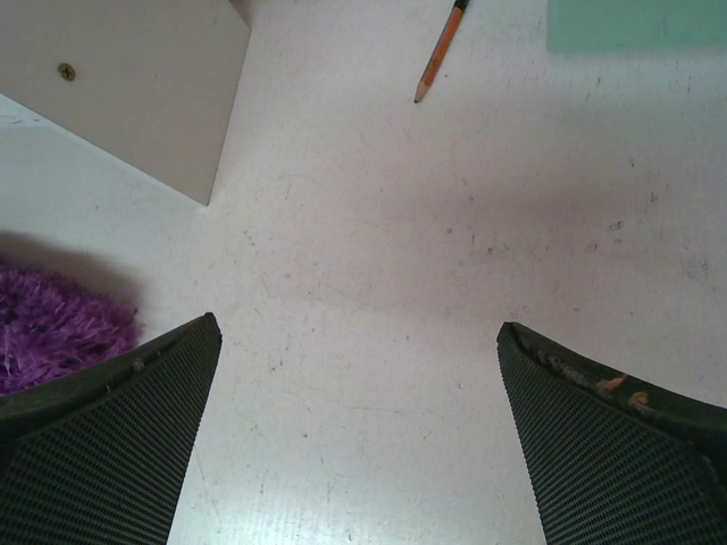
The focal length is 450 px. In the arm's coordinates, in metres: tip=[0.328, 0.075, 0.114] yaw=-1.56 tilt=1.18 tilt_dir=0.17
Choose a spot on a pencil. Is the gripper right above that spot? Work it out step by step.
Pencil: at (440, 50)
Where the gripper would land: (427, 360)
Offset right in the image ≈ 0.016 m
Offset up in the image ≈ 0.188 m
Image right, in the arm's axes = (cos(yaw), sin(yaw)) = (cos(-1.56), sin(-1.56)) = (0.011, -1.000)
Image up, in the arm's axes = (-sin(yaw), cos(yaw)) = (1.000, 0.011)
Move = offset right × image right + offset up × image up = 0.016 × (0.011, -1.000) + 0.188 × (1.000, 0.011) = (0.188, -0.014) m
New position = tip + move = (0.328, 0.075) + (0.188, -0.014) = (0.516, 0.061) m
Distance to move = √(0.188² + (-0.014)²) = 0.189 m
Lined up (within 0.02 m)? 0.189 ≥ 0.02, so no
